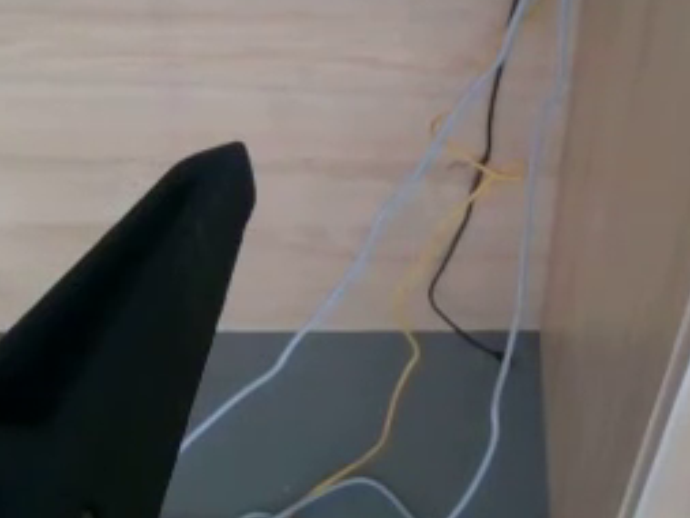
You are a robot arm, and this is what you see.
is the camera less than 2 meters away from the point at (246,393) Yes.
Need to know how much deeper the point at (238,339) is than the point at (568,306). Approximately 0.346 meters.
Is the point at (135,418) or the point at (462,94) the nearer one? Looks like the point at (135,418).
